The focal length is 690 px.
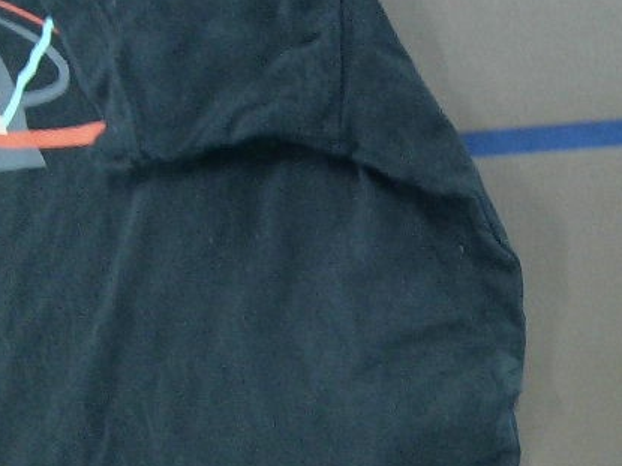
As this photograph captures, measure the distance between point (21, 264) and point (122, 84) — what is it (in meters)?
0.097

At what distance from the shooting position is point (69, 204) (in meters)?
0.316

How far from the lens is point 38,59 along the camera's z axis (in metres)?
0.321

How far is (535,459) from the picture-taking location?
252 mm

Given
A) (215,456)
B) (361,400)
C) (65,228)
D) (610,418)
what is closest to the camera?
(610,418)

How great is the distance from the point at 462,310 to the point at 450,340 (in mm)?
12

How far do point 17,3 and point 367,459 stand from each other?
253mm

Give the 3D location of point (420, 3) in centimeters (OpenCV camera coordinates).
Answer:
(4.1, -8.7, 26.3)

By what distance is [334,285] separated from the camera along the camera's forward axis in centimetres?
27.5

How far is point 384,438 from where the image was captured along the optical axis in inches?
10.60

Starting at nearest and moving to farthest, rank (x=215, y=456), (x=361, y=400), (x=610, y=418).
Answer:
(x=610, y=418), (x=361, y=400), (x=215, y=456)

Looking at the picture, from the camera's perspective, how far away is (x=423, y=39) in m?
0.263

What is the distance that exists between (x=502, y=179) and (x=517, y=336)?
58 millimetres

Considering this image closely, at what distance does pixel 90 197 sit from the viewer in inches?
12.28

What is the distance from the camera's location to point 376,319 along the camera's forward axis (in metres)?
0.269

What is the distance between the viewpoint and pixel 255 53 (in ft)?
0.905

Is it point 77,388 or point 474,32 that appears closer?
point 474,32

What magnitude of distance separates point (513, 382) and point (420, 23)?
13.9 cm

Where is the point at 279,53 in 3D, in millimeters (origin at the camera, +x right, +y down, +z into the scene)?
(-12, -69, 272)

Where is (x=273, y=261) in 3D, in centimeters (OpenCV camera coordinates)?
(-1.5, 1.2, 28.3)

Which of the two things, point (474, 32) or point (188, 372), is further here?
point (188, 372)

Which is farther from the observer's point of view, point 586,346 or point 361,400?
point 361,400

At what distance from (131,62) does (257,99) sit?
0.062 metres
